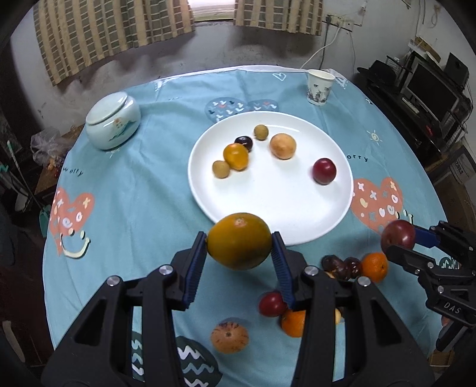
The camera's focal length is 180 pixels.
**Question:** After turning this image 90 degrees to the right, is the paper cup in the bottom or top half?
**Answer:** bottom

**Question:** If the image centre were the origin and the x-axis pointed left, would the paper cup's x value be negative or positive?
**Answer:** negative

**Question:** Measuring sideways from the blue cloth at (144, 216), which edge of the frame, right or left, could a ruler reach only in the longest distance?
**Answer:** right

